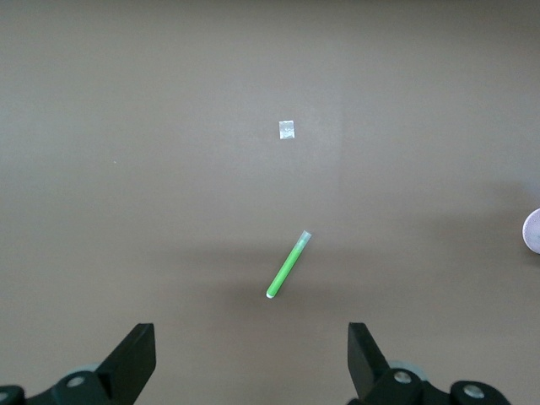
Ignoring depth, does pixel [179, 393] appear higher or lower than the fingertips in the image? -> lower
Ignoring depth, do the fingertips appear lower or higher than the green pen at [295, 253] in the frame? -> lower
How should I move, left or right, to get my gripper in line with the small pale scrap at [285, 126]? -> right
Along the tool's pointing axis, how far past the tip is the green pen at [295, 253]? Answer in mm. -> 390
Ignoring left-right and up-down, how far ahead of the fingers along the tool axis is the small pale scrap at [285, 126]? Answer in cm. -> 39.8
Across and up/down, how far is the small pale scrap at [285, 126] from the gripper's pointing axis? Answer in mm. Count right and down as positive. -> [+31, -162]
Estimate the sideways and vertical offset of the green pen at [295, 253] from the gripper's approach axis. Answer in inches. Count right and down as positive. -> [+1.9, +2.1]
